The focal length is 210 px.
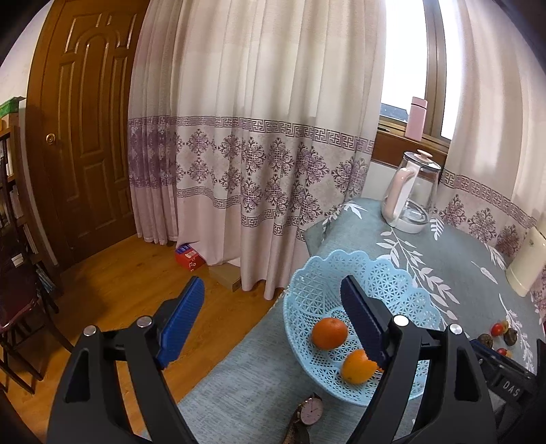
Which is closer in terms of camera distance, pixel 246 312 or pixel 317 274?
pixel 317 274

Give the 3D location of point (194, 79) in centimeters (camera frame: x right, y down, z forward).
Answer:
(-38.0, -71.6, 81.2)

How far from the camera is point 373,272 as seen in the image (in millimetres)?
276

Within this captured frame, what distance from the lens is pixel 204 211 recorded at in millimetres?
1133

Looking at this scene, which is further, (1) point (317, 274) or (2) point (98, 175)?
(2) point (98, 175)

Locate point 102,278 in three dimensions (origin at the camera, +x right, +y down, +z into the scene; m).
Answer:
(-1.123, 0.365, 1.029)

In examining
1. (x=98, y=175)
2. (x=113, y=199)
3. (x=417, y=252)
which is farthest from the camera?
(x=113, y=199)

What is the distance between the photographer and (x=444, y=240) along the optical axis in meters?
0.430

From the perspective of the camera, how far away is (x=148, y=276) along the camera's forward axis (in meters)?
1.146

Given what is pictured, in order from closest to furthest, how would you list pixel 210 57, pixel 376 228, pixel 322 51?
pixel 376 228
pixel 322 51
pixel 210 57

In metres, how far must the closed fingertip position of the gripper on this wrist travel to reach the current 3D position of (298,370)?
0.138

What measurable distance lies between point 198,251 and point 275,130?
89.6 centimetres

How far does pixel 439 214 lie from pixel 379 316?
696 millimetres

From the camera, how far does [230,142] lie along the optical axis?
88.6 centimetres

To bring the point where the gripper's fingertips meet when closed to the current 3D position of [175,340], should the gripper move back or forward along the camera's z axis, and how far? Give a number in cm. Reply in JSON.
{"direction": "back", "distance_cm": 6.0}

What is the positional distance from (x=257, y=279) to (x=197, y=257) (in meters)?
0.433

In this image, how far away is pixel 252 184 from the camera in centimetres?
81.6

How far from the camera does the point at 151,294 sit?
1.030m

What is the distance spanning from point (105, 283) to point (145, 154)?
2.843 feet

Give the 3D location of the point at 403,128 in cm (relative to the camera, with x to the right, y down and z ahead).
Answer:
(51.1, -36.7, 62.9)

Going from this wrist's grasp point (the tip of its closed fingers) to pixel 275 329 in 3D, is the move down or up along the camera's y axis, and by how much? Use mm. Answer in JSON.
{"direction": "down", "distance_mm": 96}

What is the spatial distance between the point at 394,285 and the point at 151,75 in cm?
141.8

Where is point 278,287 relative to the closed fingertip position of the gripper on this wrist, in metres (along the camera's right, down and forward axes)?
(0.040, 0.306, 0.959)

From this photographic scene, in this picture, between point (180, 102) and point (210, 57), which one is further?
point (180, 102)

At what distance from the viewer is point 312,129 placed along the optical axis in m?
0.669

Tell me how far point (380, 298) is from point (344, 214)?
265 mm

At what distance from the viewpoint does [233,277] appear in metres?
1.155
